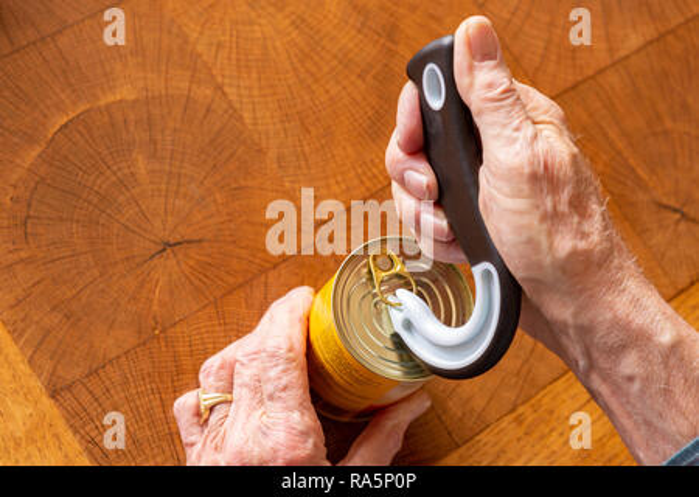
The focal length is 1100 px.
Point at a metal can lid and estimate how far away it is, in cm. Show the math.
Position in the image: (373, 311)
Edges: (347, 348), (445, 263)
Size in the image = √((445 − 347)² + (348 − 263)²) = 130 px
True size ≈ 6.3 cm
Depth = focal length × true size / size in the image = 1100 × 6.3 / 130 = 53.3 cm
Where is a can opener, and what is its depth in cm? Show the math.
Position in the image: (466, 229)
Edges: (441, 39), (469, 375)
Size in the image = √((469 − 441)² + (375 − 39)²) = 337 px
True size ≈ 15.4 cm
Depth = focal length × true size / size in the image = 1100 × 15.4 / 337 = 50.3 cm
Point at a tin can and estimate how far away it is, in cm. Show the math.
Position in the image: (367, 326)
Edges: (323, 413), (420, 252)
Size in the image = √((420 − 323)² + (413 − 252)²) = 188 px
True size ≈ 9.2 cm
Depth = focal length × true size / size in the image = 1100 × 9.2 / 188 = 53.8 cm
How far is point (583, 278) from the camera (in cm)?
50.4
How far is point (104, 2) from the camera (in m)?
0.630
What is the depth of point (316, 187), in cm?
63.2
